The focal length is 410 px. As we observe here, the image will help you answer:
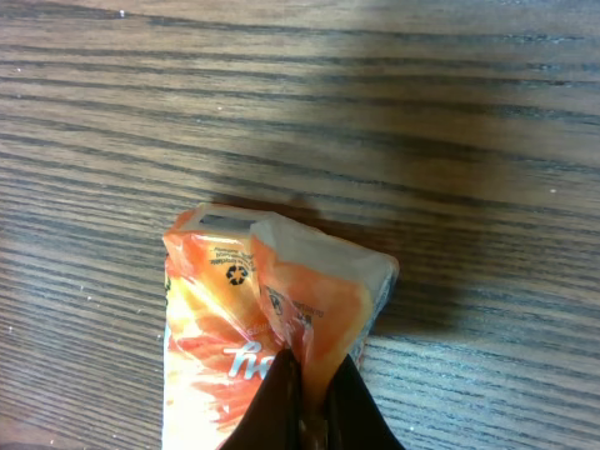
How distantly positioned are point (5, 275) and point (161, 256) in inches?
2.62

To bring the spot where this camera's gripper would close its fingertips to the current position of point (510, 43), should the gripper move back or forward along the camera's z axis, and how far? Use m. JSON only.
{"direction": "back", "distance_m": 0.018}

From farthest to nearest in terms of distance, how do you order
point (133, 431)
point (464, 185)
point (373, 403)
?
1. point (133, 431)
2. point (464, 185)
3. point (373, 403)

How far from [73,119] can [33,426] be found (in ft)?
0.422

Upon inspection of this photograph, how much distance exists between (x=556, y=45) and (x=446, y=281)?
0.054m

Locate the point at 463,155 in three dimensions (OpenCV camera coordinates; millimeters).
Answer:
(35, -15, 86)

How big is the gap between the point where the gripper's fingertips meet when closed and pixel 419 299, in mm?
30

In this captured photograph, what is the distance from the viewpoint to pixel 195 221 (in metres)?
0.101

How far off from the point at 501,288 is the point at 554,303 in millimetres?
12

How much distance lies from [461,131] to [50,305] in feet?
0.461

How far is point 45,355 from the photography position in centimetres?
15.1

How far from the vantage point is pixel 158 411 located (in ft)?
0.461

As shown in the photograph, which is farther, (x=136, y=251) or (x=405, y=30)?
(x=136, y=251)

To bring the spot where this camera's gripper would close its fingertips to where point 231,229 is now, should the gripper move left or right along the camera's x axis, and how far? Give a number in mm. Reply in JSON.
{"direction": "left", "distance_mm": 20}

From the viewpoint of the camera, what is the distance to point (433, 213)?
3.59 inches

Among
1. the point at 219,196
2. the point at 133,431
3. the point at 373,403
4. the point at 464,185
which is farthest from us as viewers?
the point at 133,431

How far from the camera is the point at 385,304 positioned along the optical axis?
3.99 inches

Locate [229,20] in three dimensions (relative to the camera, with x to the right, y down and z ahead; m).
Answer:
(-0.016, -0.047, 0.093)

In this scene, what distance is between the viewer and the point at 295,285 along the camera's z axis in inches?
3.32

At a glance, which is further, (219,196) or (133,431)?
(133,431)

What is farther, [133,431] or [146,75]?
[133,431]

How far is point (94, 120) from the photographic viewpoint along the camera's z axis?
113mm

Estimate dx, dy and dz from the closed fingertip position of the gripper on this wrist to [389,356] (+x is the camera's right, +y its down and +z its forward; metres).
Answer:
(0.019, 0.000, 0.011)

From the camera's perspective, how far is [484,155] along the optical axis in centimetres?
8.4

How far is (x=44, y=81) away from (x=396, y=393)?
0.129 m

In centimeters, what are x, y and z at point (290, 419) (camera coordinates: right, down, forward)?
(-0.1, 3.2, 6.7)

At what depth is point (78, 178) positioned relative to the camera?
0.121m
